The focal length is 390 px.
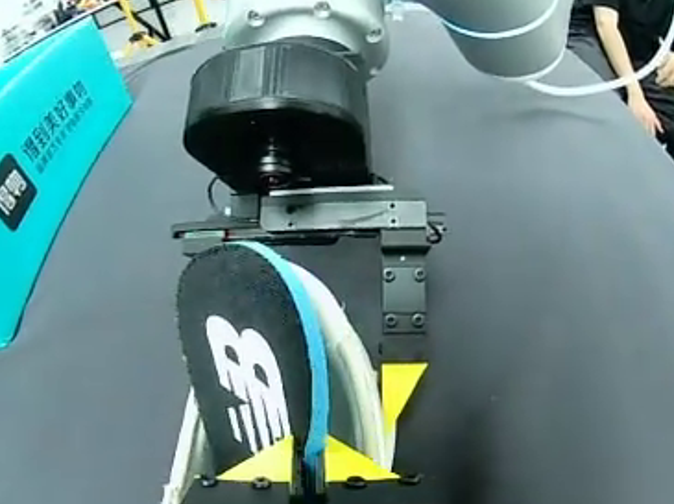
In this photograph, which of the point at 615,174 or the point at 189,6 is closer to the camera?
the point at 615,174

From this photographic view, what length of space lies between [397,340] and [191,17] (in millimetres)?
3233

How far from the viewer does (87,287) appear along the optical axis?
28.1 cm

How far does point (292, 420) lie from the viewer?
109 millimetres

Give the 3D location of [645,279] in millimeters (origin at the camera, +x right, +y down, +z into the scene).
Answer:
(239, 14, 231)

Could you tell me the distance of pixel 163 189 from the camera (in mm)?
346

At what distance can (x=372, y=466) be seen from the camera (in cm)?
8.9

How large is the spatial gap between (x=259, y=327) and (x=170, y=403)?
14.5cm

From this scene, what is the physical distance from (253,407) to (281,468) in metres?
0.03

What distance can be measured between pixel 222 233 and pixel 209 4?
10.059 ft

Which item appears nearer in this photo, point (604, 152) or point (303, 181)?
point (303, 181)

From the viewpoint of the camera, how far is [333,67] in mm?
123

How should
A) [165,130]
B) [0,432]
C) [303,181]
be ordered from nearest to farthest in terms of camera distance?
[303,181]
[0,432]
[165,130]

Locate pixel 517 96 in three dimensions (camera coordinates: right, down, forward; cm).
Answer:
(20.9, -18.2, 39.1)

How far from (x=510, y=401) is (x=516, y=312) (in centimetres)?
5.9

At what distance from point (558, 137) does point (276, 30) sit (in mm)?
305

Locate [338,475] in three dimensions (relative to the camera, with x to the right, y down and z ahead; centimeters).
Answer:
(0.1, 5.4, 8.4)

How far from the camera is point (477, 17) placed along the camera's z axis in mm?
212

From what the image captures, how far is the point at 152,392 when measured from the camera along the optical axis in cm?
21.8

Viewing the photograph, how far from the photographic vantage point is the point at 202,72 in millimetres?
123

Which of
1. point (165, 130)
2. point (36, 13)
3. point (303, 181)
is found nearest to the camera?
point (303, 181)

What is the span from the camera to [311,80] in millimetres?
117

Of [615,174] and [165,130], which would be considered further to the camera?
[165,130]
